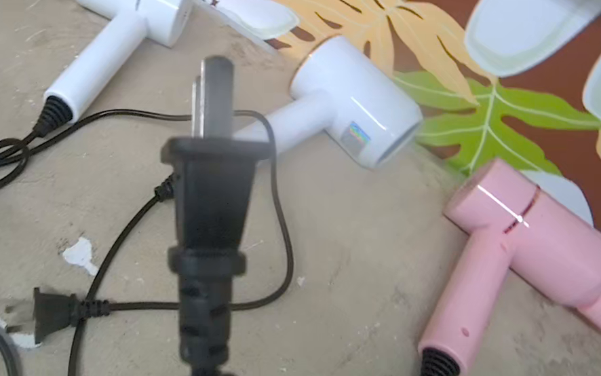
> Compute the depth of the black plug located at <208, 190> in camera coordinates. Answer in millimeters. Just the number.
79
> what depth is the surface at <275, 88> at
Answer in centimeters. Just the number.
49.6
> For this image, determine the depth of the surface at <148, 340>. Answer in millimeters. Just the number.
286
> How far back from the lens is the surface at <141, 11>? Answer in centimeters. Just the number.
40.8
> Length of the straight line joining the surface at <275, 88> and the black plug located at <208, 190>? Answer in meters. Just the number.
0.429
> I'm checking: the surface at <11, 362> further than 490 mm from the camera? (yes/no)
No.
